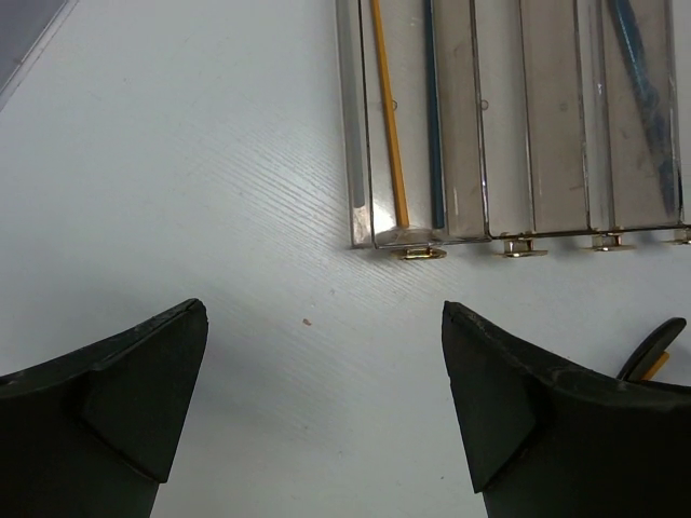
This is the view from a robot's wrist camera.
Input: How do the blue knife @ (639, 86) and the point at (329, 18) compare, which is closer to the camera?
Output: Looks like the point at (329, 18).
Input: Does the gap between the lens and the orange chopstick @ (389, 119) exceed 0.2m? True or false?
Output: True
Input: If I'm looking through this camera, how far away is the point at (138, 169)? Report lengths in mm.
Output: Estimated at 298mm.
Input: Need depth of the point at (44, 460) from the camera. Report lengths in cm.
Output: It's about 7cm away.
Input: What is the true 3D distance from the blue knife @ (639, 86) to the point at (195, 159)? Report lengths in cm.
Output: Around 39cm, point to point.
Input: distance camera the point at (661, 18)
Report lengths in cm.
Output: It's roughly 38cm from the lens.
